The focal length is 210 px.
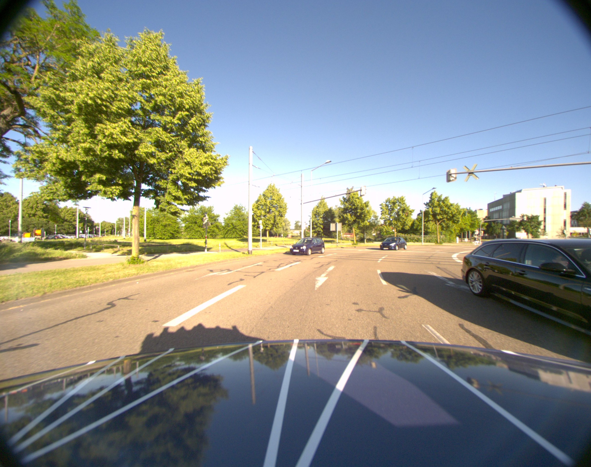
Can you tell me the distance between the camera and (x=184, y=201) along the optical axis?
11.3m

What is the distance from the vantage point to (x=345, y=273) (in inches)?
359

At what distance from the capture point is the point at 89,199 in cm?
931

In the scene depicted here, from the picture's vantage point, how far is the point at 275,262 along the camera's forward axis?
42.7 feet

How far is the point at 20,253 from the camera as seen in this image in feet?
38.0

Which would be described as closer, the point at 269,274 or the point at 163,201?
the point at 269,274

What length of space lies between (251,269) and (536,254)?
9.62 metres

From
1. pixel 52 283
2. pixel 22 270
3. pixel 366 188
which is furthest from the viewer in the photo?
pixel 366 188

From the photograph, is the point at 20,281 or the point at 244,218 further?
the point at 244,218

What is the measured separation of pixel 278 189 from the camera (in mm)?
33369

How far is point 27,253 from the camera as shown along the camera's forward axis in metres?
11.7

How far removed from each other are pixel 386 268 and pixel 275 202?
23.6m

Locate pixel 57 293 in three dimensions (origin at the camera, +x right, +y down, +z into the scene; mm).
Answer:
(-6854, 1635, 5938)

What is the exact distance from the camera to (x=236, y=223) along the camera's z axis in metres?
54.2

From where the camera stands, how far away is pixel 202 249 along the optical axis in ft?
84.7

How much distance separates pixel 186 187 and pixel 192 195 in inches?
24.8

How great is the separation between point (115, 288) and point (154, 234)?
51982mm

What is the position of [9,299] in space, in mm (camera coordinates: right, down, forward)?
(-7316, 1632, 5294)

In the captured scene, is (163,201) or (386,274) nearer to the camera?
(386,274)

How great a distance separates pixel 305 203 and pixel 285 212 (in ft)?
31.0

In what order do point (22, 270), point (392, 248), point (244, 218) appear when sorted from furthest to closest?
point (244, 218) → point (392, 248) → point (22, 270)

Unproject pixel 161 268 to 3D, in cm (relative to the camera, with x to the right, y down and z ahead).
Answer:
(-644, 156, 988)

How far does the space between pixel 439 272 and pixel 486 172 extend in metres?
10.3
